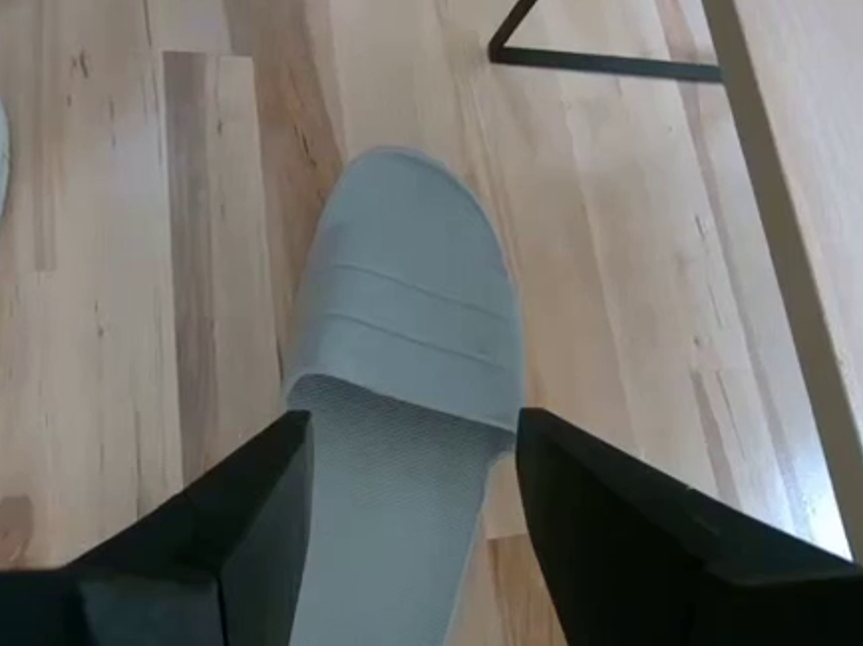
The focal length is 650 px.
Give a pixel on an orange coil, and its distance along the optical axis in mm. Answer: I can't spot any orange coil.
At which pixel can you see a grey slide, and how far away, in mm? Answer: (398, 307), 252 millimetres
